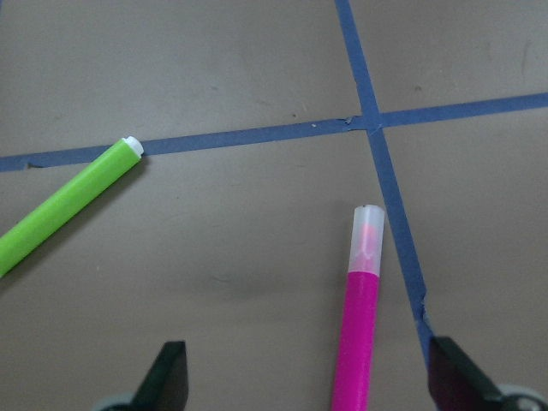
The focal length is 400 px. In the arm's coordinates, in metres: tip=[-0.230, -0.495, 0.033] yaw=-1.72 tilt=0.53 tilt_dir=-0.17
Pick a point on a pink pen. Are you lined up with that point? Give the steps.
Pink pen: at (351, 390)
Going straight down, the gripper lands at: (300, 354)
Offset right in the image ≈ 0.020 m
Offset up in the image ≈ -0.015 m
Image right, in the arm's axes = (cos(yaw), sin(yaw)) = (cos(-1.72), sin(-1.72)) = (-0.149, -0.989)
Image up, in the arm's axes = (-sin(yaw), cos(yaw)) = (0.989, -0.149)
Move = offset right × image right + offset up × image up = 0.020 × (-0.149, -0.989) + (-0.015) × (0.989, -0.149) = (-0.018, -0.018) m
New position = tip + move = (-0.230, -0.495) + (-0.018, -0.018) = (-0.248, -0.513) m
Distance to move = √((-0.018)² + (-0.018)²) = 0.025 m
Lined up (within 0.02 m)? 0.025 ≥ 0.02, so no
